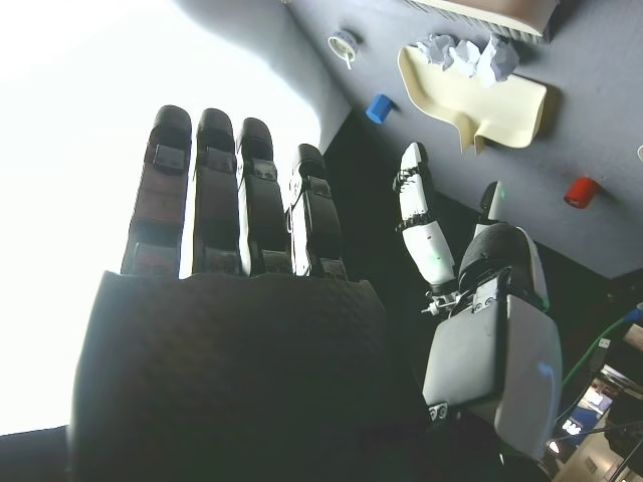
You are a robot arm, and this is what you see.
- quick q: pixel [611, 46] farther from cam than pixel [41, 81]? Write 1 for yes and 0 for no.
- 0
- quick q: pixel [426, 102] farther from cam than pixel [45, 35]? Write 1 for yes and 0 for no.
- 1
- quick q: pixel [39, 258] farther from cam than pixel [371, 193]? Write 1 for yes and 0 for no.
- 0
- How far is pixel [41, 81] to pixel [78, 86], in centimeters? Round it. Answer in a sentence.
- distance from pixel [41, 81] to pixel [78, 86] is roughly 4 cm
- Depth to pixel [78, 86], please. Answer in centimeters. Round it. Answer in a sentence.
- By my estimate, pixel [78, 86] is 42 cm from the camera.
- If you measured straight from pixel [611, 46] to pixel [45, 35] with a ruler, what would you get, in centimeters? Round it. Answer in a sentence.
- Measured point to point, pixel [611, 46] and pixel [45, 35] are 58 cm apart.
